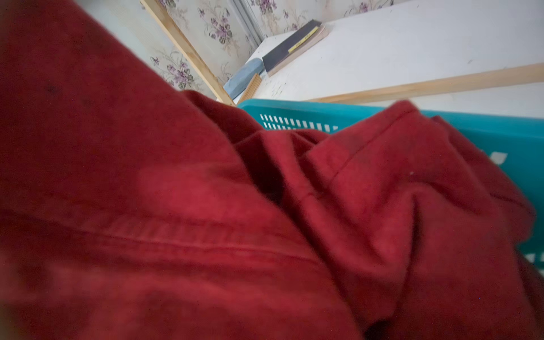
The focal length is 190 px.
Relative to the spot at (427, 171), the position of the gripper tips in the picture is lower.
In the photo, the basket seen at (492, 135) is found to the right of the gripper.
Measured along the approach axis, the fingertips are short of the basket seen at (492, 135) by 2.0 in.
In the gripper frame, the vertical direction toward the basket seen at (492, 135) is up.
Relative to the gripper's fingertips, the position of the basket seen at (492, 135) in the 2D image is higher.
